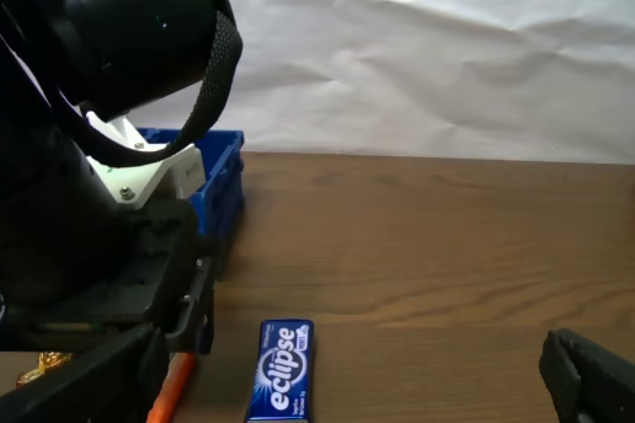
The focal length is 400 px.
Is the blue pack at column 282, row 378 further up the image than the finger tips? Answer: No
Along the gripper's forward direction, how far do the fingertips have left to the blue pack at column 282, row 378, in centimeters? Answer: 9.9 cm
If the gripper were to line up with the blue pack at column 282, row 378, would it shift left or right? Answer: Left
